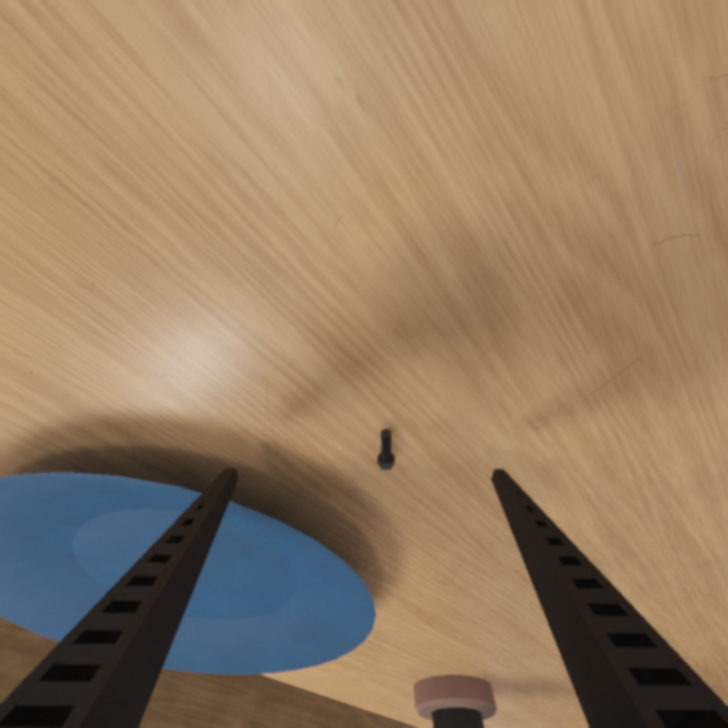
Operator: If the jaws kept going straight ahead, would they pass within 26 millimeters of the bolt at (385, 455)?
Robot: yes
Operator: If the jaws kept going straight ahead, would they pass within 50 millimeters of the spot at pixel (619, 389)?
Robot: no
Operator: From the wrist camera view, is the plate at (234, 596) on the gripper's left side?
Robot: yes
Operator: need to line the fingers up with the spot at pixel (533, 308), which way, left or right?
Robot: right
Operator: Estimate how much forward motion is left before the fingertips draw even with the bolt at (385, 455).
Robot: around 1.5 centimeters
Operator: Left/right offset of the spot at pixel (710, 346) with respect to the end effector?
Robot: 13.4 centimeters to the right
